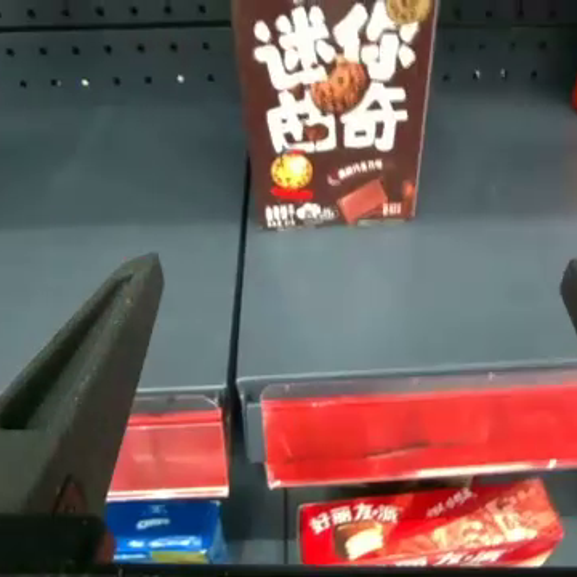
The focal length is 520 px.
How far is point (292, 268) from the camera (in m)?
0.28
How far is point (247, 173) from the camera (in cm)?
34.8
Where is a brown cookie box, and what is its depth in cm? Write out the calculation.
Location: (335, 104)
Edge pixels: (244, 114), (423, 114)
Span in pixels = 423 - 244 = 179 px
Real span ~ 8.9 cm
Distance = focal length * real span / span in pixels = 520 * 8.9 / 179 = 25.9 cm
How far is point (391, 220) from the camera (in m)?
0.30
